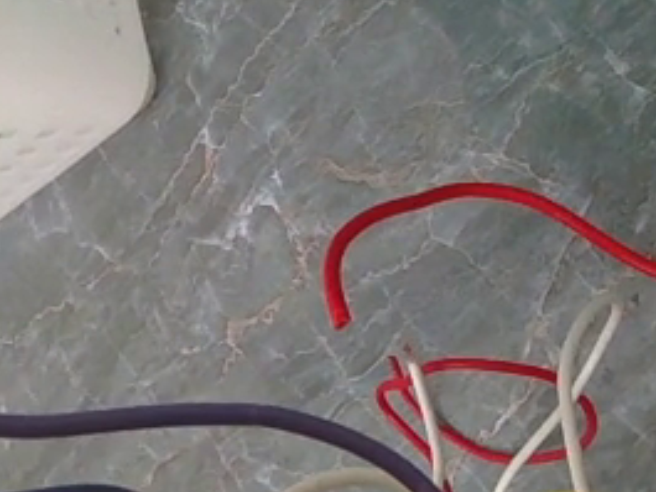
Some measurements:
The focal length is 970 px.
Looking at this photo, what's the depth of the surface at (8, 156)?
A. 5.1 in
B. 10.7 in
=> B
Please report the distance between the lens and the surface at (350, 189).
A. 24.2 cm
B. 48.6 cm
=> A
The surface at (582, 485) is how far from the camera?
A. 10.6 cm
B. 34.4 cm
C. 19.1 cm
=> C
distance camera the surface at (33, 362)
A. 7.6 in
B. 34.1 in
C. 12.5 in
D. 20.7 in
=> C
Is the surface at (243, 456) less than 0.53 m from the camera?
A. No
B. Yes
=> B
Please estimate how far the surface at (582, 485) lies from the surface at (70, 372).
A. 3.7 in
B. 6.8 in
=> B
